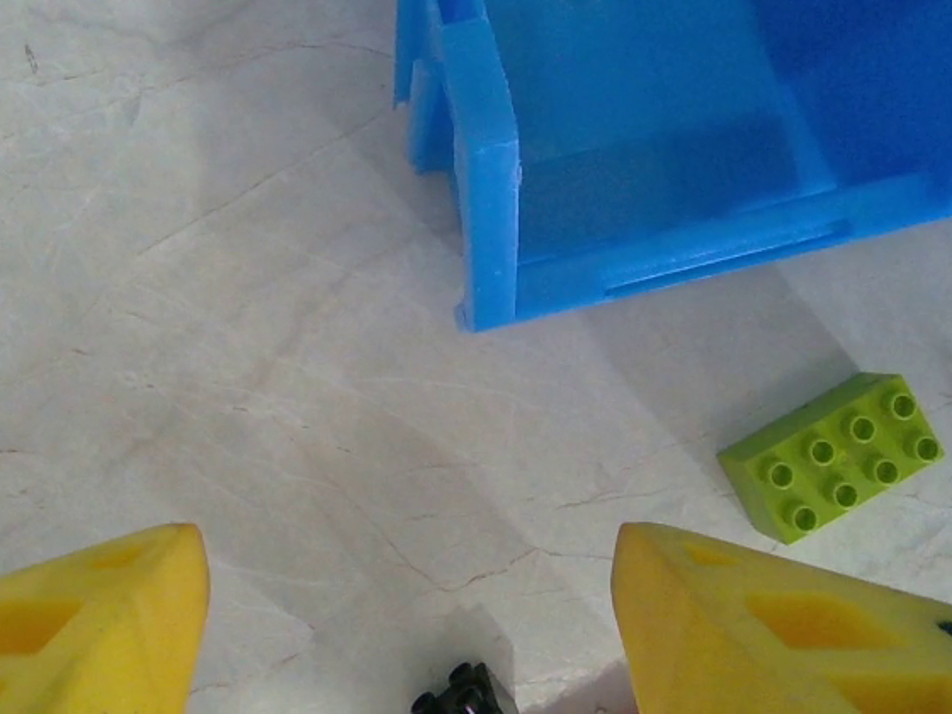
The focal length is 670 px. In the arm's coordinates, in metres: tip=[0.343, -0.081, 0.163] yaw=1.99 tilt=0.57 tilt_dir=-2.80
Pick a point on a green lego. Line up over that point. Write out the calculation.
Green lego: pixel (838, 451)
Going straight down, the gripper lands at: (386, 454)
Gap right in the image ≈ 0.152 m
Gap up in the image ≈ 0.001 m
Image right, in the arm's axes = (cos(yaw), sin(yaw)) = (cos(1.99), sin(1.99)) = (-0.407, 0.913)
Image up, in the arm's axes = (-sin(yaw), cos(yaw)) = (-0.913, -0.407)
Move = gap right · image right + gap up · image up = 0.152 · (-0.407, 0.913) + 0.001 · (-0.913, -0.407) = (-0.063, 0.138) m
Goal = tip + move = (0.343, -0.081) + (-0.063, 0.138) = (0.280, 0.057) m
Length of the move = √((-0.063)² + 0.138²) = 0.152 m
Lined up already (within 0.02 m)? 0.152 ≥ 0.02, so no
